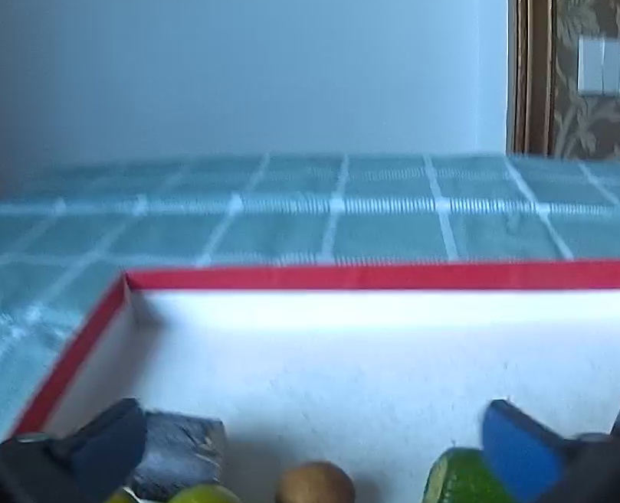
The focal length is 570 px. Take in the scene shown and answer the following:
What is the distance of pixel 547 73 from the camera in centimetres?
80.0

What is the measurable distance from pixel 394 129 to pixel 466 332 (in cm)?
62.4

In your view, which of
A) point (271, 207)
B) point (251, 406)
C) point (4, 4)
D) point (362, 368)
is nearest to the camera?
point (251, 406)

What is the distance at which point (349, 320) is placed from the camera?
310mm

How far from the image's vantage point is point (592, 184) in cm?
54.3

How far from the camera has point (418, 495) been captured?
20.2 centimetres

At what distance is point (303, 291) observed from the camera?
31.3cm

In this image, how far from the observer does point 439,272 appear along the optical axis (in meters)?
0.31

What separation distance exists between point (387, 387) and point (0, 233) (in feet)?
1.33

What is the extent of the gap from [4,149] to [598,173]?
2.717 ft

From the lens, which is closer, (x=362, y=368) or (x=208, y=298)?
(x=362, y=368)

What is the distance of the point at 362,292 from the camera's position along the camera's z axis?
1.021 feet

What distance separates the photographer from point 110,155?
827 millimetres

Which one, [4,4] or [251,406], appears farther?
[4,4]

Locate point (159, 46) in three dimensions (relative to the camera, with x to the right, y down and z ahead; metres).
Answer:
(-0.220, -0.301, 0.779)

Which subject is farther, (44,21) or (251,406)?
(44,21)

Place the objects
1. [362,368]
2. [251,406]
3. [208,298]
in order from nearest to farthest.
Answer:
[251,406], [362,368], [208,298]

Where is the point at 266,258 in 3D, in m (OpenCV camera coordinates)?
(-0.031, 0.005, 0.409)

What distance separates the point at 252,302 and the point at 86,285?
14.1 centimetres

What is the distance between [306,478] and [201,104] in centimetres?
72.2

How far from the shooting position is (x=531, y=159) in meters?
0.62

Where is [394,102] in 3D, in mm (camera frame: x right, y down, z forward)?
(130, -231, 859)

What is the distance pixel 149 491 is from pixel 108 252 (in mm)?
283
